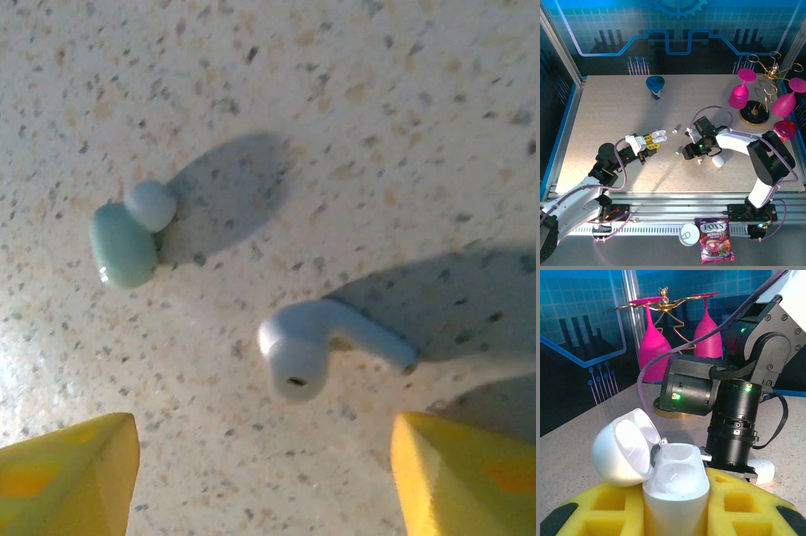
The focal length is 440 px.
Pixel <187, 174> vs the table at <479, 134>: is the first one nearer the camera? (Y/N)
N.
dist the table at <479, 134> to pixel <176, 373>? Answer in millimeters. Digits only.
89
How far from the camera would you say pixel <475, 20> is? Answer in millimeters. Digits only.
80
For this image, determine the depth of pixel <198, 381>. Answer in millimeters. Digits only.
113
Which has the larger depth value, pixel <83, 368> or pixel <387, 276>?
pixel <83, 368>
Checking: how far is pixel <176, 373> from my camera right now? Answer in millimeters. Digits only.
115
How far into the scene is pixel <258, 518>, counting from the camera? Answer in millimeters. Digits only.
111
